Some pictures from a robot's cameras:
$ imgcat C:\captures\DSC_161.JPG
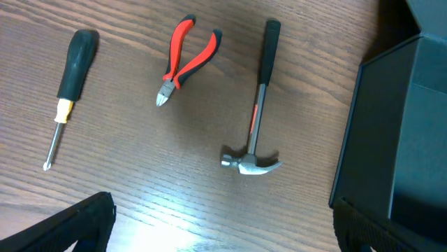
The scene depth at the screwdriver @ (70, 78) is 23 centimetres.
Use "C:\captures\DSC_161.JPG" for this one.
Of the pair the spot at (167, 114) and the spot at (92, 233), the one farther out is the spot at (167, 114).
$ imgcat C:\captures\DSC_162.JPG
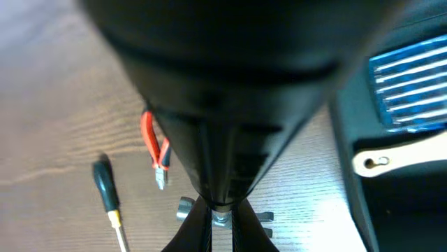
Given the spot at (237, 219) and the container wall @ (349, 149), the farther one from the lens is the container wall @ (349, 149).
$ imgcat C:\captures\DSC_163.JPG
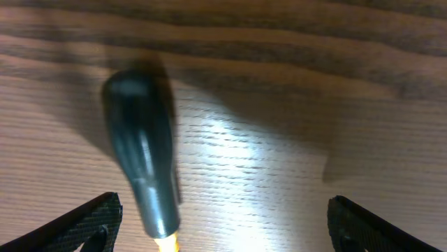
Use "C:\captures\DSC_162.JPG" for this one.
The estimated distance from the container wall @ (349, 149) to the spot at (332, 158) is 2 centimetres.
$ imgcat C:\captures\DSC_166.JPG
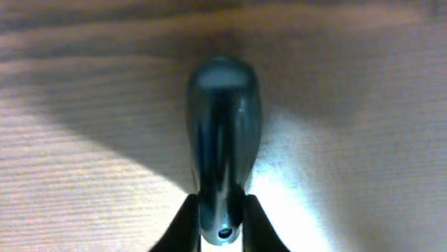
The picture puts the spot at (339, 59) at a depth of 7 centimetres.
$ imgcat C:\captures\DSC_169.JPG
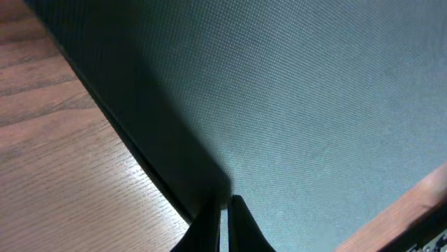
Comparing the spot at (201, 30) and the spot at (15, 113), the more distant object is the spot at (15, 113).
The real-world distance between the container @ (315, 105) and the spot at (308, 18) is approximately 4 centimetres.
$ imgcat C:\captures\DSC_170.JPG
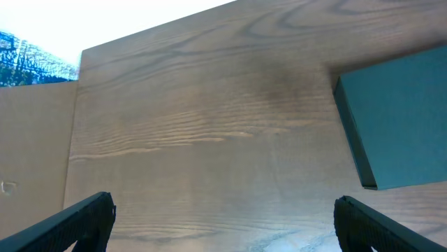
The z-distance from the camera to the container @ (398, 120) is 32 centimetres.
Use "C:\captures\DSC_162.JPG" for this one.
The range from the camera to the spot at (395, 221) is 22 centimetres.
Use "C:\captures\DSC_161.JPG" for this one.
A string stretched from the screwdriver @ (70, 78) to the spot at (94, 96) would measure 3 centimetres.
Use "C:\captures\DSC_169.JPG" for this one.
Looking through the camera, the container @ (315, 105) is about 11 centimetres away.
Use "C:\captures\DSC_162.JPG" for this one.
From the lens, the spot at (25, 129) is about 40 centimetres away.
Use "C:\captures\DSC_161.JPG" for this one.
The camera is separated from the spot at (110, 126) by 25 centimetres.
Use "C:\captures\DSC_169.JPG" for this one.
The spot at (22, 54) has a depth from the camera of 12 centimetres.
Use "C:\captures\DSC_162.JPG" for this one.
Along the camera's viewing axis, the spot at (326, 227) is 25 centimetres out.
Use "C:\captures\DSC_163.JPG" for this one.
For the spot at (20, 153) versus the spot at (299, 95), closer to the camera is the spot at (299, 95).
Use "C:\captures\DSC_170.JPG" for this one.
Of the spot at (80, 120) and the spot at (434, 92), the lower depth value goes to the spot at (434, 92).
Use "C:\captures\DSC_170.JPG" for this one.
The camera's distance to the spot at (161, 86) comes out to 58 centimetres.
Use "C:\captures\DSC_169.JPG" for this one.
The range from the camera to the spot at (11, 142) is 13 centimetres.
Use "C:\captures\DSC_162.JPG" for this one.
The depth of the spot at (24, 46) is 39 centimetres.
